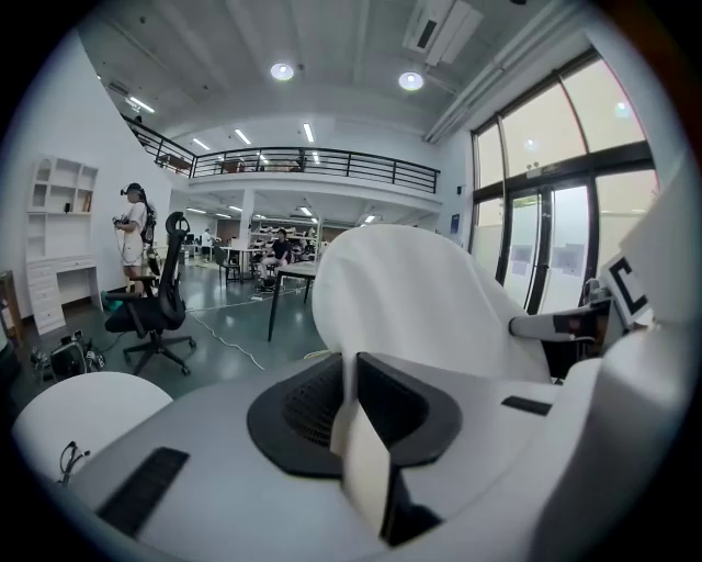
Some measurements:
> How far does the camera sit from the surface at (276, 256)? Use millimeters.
3542 mm
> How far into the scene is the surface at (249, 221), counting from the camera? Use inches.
149.4 in
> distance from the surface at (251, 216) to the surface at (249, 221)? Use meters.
0.135 m
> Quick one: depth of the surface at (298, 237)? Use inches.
159.7 in
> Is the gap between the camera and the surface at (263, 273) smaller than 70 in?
no
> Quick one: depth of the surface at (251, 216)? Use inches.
150.5 in
